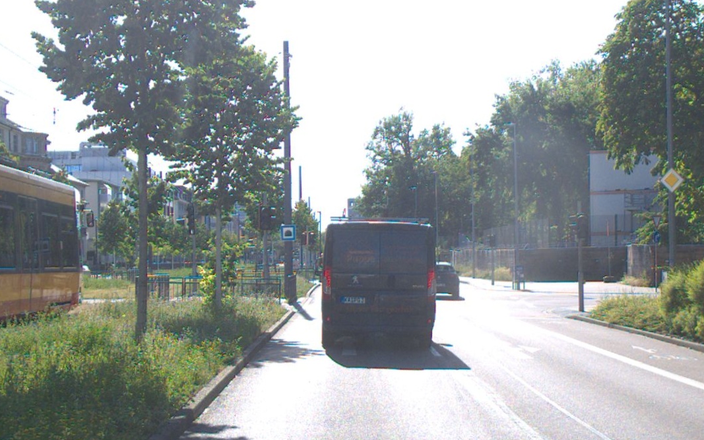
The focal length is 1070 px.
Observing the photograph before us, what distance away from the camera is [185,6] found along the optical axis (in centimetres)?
1534

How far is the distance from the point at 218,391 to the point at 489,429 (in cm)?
344

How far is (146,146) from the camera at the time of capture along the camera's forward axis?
51.3 feet

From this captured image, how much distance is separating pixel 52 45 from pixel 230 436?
8.99 meters

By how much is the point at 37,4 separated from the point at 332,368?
6.65 metres

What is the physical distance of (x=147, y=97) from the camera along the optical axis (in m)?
16.1

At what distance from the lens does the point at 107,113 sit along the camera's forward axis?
51.9 feet

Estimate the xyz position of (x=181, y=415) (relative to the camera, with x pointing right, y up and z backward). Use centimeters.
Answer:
(-157, -171, -977)

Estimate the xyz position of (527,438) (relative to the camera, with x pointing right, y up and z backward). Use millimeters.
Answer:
(1526, -1814, -9196)

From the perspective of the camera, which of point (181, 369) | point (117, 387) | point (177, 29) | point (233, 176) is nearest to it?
point (117, 387)

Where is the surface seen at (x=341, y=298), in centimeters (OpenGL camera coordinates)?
(-18, -127, -1798)

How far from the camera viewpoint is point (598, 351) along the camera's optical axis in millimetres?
18691

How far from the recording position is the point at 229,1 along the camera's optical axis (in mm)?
15260

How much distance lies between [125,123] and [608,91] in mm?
17507

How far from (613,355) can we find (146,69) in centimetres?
890

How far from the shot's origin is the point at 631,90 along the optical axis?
28.4 meters

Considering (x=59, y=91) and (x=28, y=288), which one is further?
(x=28, y=288)

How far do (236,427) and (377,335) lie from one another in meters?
8.29

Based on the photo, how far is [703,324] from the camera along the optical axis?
809 inches

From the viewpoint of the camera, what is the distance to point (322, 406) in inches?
441

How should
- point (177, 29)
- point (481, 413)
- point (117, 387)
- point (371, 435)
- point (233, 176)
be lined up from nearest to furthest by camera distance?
point (371, 435) < point (117, 387) < point (481, 413) < point (177, 29) < point (233, 176)

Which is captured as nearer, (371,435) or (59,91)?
(371,435)

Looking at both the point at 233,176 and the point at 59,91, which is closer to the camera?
the point at 59,91
